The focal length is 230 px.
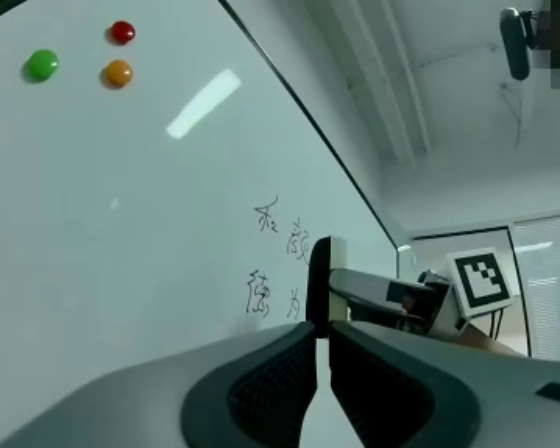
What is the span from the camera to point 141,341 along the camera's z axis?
20.7 cm

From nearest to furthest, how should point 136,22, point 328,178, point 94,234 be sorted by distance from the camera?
point 94,234, point 136,22, point 328,178

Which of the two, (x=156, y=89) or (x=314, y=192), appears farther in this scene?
(x=314, y=192)

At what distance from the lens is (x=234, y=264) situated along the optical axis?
0.312 metres

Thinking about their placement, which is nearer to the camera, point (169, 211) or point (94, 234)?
point (94, 234)

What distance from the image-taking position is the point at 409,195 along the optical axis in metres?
2.330

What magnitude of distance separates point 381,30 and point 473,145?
1648 mm

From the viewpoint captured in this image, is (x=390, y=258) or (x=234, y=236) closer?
(x=234, y=236)

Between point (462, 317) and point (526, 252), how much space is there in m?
2.207

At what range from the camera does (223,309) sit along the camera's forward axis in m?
0.287

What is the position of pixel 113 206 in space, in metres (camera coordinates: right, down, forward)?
(-0.161, -0.015, 0.208)

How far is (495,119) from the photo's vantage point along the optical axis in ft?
5.941

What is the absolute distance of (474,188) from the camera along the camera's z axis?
1901mm

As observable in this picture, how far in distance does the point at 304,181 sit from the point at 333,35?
80.85 inches

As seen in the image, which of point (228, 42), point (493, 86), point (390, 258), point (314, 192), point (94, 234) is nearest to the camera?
point (94, 234)

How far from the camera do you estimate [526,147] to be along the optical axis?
1638mm

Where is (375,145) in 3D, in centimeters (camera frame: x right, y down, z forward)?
(114.2, -95.2, 261.1)

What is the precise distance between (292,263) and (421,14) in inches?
91.13

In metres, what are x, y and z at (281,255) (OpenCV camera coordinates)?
(0.002, 0.051, 0.384)

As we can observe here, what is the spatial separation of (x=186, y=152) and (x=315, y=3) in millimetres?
2180

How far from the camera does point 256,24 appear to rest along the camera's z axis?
0.970m

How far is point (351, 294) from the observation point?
0.709 feet

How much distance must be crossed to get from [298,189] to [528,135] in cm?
298.1
